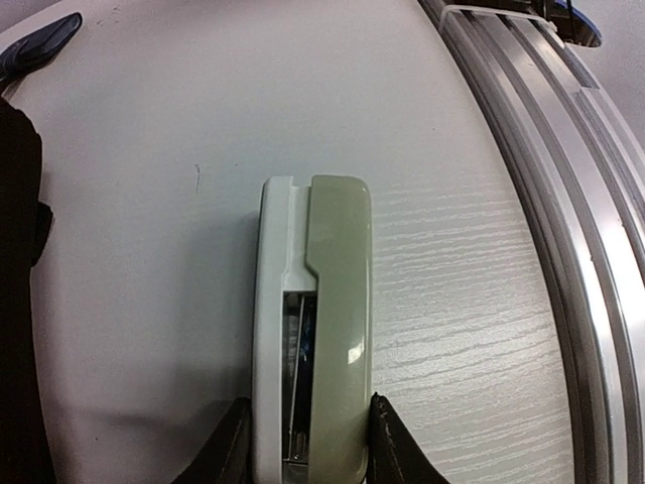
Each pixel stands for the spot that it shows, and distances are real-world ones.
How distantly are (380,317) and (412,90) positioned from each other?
0.125 meters

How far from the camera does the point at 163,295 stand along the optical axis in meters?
0.131

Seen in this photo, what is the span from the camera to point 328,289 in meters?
0.096

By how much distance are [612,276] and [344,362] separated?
0.122 metres

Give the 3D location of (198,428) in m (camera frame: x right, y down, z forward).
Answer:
(-0.043, 0.071, 0.108)

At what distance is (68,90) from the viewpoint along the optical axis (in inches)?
8.08

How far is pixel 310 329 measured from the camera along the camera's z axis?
9.5cm

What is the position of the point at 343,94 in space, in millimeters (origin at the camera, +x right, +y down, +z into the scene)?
(16, -76, 173)

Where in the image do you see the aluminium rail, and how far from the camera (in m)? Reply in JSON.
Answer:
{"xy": [564, 202], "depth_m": 0.126}

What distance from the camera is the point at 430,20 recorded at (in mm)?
207

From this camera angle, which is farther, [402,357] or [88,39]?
[88,39]

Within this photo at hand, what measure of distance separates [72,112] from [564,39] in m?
0.373

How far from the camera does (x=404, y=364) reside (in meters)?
0.115

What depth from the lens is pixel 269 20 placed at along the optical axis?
0.214 metres

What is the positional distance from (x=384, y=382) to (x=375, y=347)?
0.044ft

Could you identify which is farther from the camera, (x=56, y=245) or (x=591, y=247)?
(x=56, y=245)

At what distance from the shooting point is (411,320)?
0.398 ft
